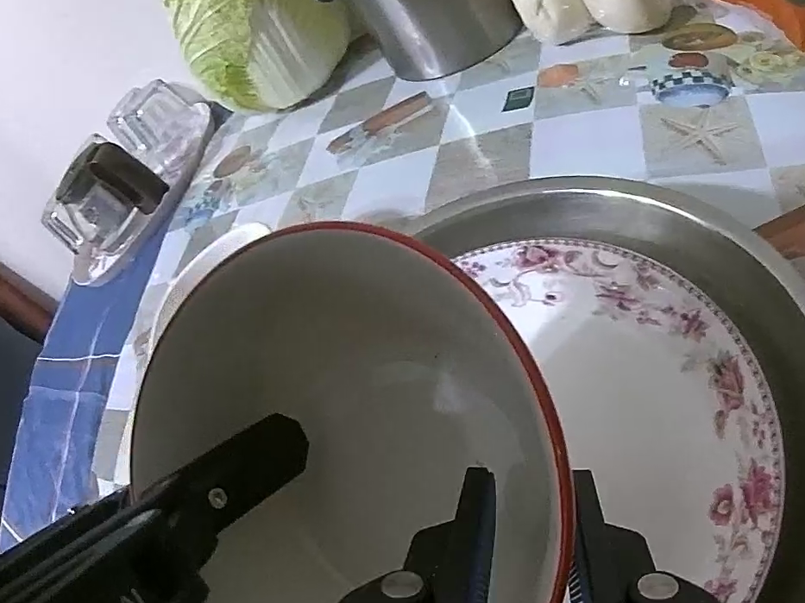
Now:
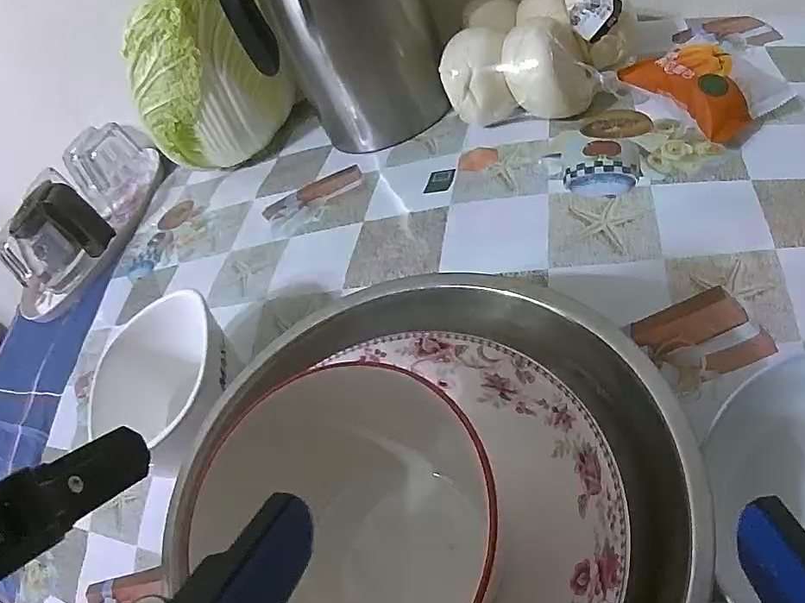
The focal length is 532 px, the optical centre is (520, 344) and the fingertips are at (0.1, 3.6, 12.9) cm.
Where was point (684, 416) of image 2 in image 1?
out of view
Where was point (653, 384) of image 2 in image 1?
[793, 285]
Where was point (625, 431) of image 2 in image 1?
[762, 339]
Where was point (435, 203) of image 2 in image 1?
[516, 120]
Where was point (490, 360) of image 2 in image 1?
[607, 266]
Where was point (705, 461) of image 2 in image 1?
out of view
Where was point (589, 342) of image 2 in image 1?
[716, 244]
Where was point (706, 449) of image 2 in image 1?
out of view
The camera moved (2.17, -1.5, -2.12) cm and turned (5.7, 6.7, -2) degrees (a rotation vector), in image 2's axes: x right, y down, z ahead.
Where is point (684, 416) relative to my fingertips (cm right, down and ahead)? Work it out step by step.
Match in image 1: out of view, so can't triangulate
Depth ≈ 17.8 cm
Right of the camera ≈ 5.7 cm
Down from the camera ≈ 2.5 cm
Offset = (right, down, depth) − fingertips = (5.7, 2.5, 17.8) − (0.1, 3.6, 12.9) = (5.6, -1.1, 4.9) cm
Between the fingers? no
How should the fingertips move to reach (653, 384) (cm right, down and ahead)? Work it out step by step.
Match in image 1: (793, 285)
Lens distortion: too large to triangulate
Depth ≈ 18.7 cm
Right of the camera = (x − centre x) × depth / focal length = (653 − 520) × 18.7 / 532 = 4.7 cm
Down from the camera = (y − centre y) × depth / focal length = (384 − 344) × 18.7 / 532 = 1.4 cm
Offset = (right, down, depth) − fingertips = (4.7, 1.4, 18.7) − (0.1, 3.6, 12.9) = (4.6, -2.2, 5.8) cm
Between the fingers? no
